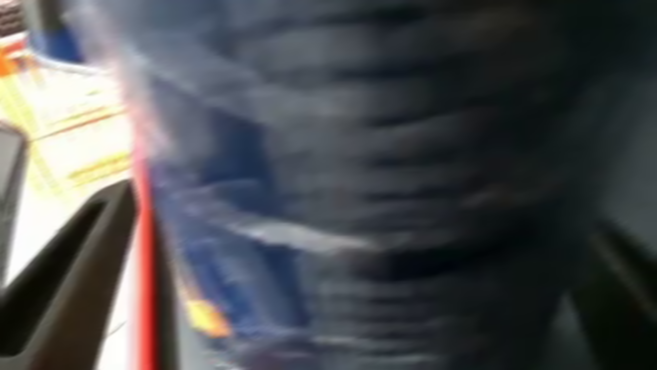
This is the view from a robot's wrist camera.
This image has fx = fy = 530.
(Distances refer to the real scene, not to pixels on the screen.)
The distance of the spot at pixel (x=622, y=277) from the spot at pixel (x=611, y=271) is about 3 millimetres.
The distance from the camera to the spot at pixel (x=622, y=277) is 93 millimetres.
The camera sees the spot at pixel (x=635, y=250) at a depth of 98 millimetres.
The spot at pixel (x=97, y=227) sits 98 millimetres from the camera.
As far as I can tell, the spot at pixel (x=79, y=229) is 99 millimetres from the camera.
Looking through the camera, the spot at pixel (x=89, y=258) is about 91 millimetres away.
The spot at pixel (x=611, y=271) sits 96 millimetres from the camera.
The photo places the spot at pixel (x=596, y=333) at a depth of 102 millimetres.
